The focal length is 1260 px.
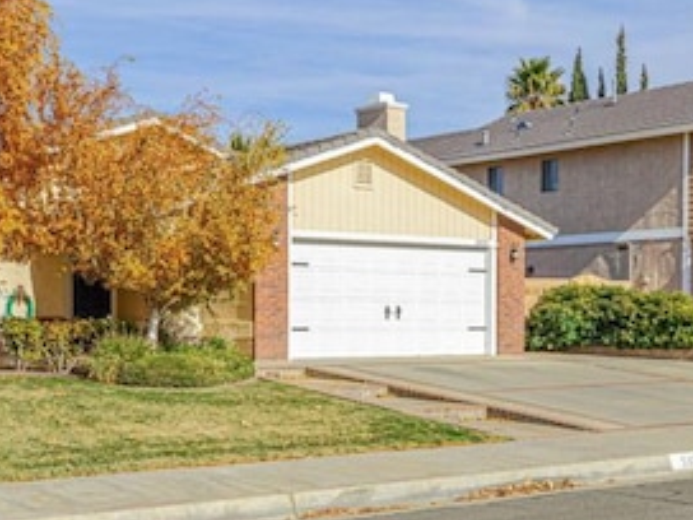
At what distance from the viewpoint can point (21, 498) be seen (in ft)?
34.0

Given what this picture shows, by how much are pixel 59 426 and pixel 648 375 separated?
13095 millimetres

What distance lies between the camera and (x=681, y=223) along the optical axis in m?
34.2

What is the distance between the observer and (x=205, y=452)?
13.2m

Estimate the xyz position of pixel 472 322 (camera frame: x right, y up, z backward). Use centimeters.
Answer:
(274, -137, -2761)

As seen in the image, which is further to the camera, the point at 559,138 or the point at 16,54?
the point at 559,138

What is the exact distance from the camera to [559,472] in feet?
42.5

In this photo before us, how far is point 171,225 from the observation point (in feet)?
67.1

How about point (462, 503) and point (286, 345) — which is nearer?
point (462, 503)

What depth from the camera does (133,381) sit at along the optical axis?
18.7m

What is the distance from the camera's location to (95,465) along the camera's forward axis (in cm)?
1221

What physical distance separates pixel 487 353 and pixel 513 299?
1.38 meters

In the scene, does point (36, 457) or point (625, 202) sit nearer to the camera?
point (36, 457)

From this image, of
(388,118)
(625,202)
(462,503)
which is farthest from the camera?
(625,202)

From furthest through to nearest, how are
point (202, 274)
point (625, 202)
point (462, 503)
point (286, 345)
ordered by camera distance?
point (625, 202)
point (286, 345)
point (202, 274)
point (462, 503)

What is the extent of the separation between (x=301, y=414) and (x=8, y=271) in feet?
30.3

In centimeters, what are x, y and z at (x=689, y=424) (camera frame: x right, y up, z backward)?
(467, -225, -1734)

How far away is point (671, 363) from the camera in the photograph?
2690 cm

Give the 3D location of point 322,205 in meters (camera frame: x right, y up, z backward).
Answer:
(-0.49, 1.08, -25.14)

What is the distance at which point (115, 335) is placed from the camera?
21725 millimetres

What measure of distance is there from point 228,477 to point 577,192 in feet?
87.1

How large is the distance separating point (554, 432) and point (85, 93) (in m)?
10.6

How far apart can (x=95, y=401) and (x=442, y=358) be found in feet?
36.3
